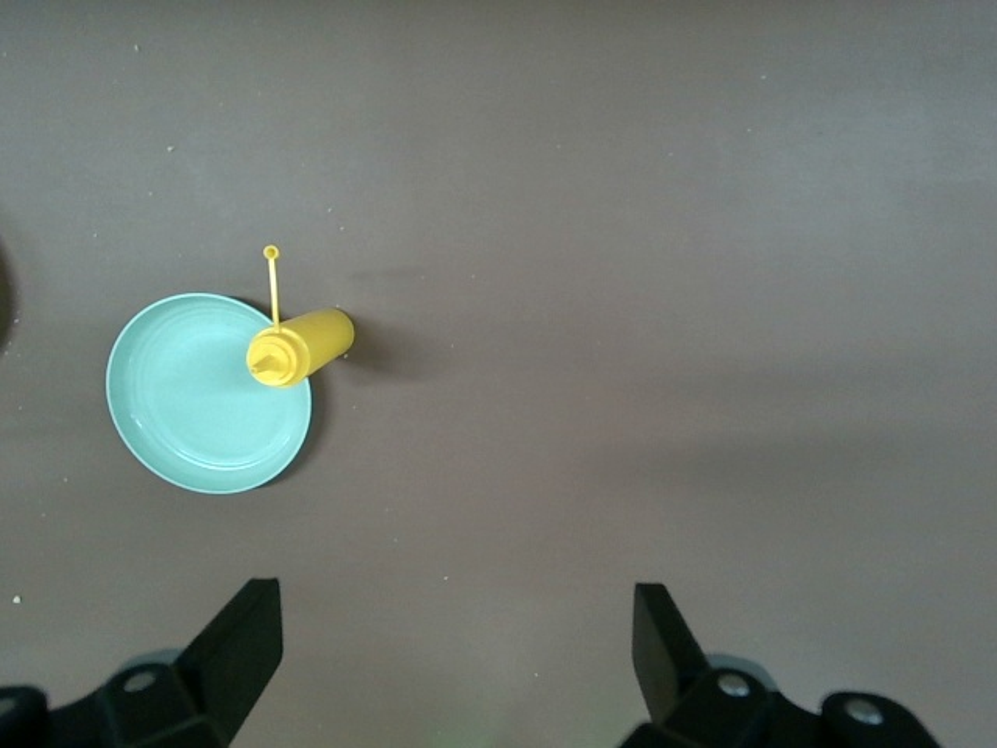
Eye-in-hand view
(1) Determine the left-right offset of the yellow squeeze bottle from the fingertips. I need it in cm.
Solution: left 14.1
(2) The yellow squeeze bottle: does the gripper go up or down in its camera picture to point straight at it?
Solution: up
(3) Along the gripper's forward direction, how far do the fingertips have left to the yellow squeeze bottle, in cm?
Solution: 28.6
